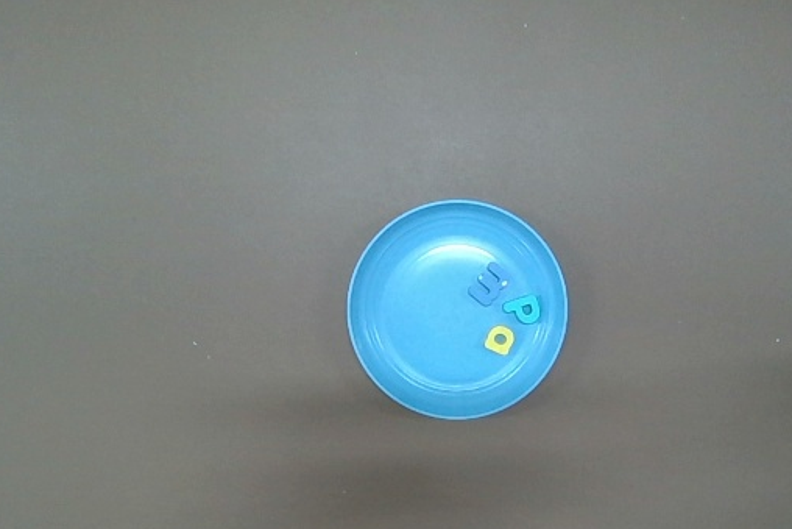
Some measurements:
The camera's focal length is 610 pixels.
Operator: I need the width of the blue plate seen at 398,348.
A. 0.280 m B. 0.198 m
Robot: B
Operator: Can you tell how far the blue plate seen at 398,348 is from the camera?
A. 0.562 m B. 1.169 m
Robot: A
